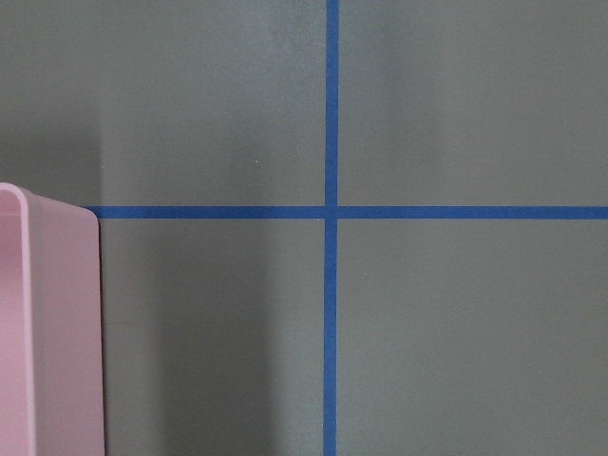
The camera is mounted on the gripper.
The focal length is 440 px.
* **the surface at (x=409, y=148) depth estimate:** 352 millimeters
* **the surface at (x=580, y=126) range from camera:** 347 millimeters
* **the surface at (x=116, y=431) z distance from camera:** 356 millimeters
* **the surface at (x=296, y=422) depth estimate:** 352 millimeters
